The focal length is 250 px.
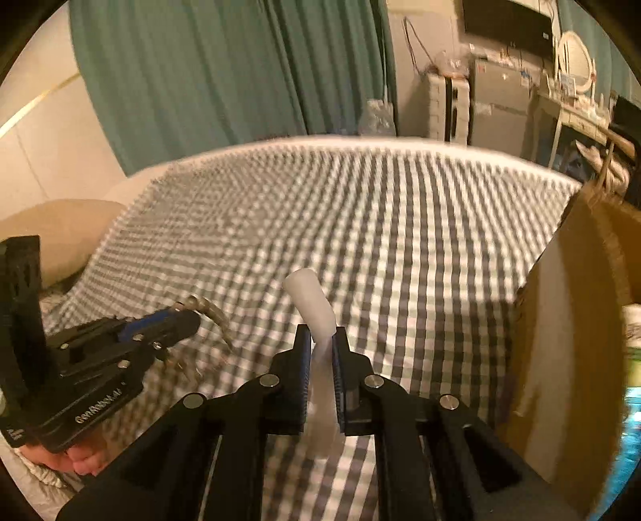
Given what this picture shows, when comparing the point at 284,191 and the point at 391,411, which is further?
the point at 284,191

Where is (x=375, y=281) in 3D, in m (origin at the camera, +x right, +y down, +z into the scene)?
(0.058, 0.014, 0.254)

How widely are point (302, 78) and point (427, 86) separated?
42.11 inches

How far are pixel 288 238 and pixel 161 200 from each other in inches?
15.97

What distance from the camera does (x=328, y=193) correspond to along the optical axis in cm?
36.0

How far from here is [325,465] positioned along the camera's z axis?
0.495ft

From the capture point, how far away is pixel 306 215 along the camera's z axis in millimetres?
341

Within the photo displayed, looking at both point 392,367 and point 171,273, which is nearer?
point 392,367

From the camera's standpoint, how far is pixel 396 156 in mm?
385

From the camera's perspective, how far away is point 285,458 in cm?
15.9

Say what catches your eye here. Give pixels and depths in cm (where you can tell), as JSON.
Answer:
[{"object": "brown cardboard box", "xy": [569, 320]}, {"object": "white tube", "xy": [314, 316], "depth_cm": 12.1}]

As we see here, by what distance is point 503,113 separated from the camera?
3.241ft

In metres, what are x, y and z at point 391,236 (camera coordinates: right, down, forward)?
(0.085, -0.039, 0.286)

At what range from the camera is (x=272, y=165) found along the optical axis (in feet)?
1.455

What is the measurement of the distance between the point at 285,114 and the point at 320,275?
208.2cm

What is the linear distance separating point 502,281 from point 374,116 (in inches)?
56.11

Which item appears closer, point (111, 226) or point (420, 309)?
point (420, 309)

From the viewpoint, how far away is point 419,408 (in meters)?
0.069
